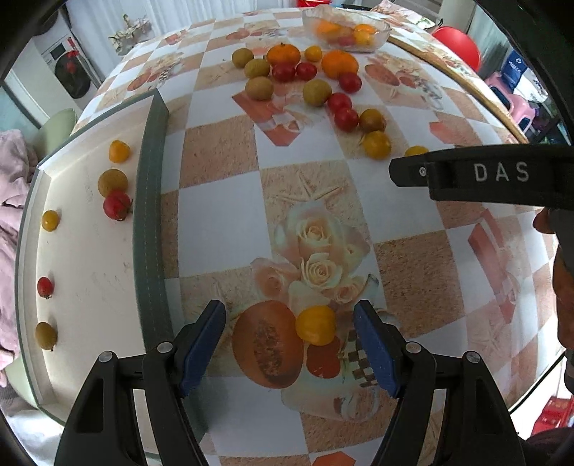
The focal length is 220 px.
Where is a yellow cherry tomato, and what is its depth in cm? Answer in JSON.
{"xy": [315, 327], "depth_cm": 10.6}
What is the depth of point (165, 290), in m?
0.13
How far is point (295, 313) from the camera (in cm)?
12.4
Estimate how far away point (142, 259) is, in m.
0.11
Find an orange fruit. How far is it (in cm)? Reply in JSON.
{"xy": [337, 62], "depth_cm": 16.0}
